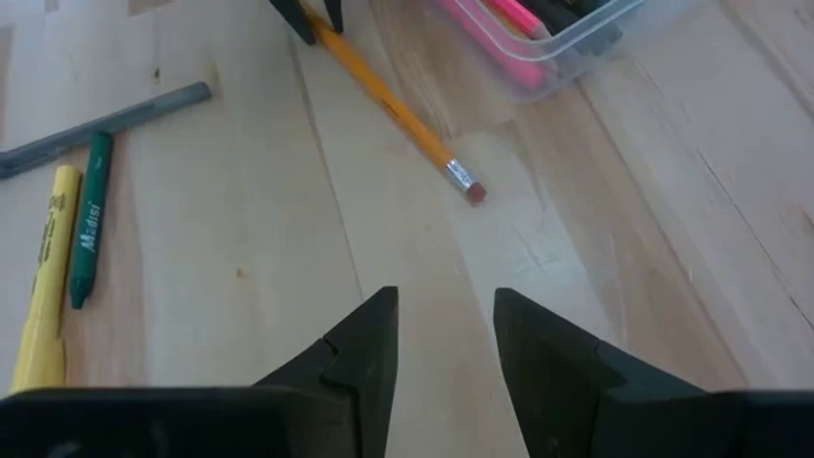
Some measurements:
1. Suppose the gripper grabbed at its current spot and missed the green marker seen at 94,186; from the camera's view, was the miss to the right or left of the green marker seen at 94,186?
right
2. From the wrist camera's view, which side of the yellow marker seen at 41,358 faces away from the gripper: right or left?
left
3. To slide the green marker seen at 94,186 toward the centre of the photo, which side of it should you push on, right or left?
left
